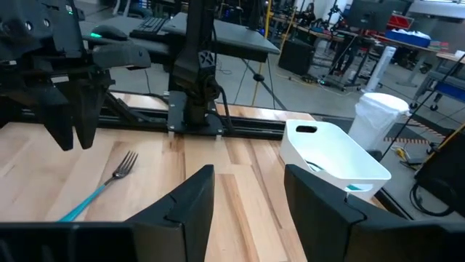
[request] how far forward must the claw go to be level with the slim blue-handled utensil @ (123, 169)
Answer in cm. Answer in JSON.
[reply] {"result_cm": 26}
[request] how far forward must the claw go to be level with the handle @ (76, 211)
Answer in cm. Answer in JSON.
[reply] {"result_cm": 16}
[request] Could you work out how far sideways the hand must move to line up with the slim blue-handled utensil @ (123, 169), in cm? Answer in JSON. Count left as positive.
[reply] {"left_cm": 19}
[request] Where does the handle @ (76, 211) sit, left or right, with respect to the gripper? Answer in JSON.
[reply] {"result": "left"}
